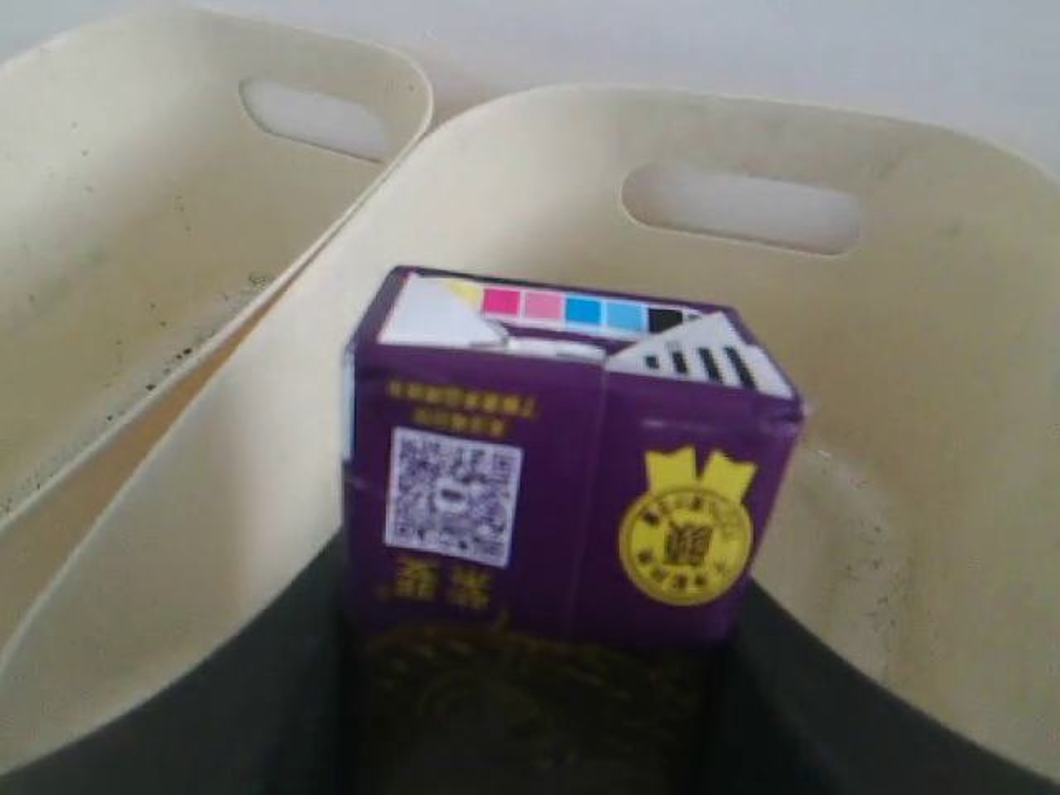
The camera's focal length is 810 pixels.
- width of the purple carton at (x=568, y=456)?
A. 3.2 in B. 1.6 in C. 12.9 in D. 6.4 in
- B.
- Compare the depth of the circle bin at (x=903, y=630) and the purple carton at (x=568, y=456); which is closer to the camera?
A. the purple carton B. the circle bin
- A.
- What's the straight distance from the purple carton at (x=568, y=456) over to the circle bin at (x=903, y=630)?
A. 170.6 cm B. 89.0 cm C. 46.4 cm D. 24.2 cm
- D.
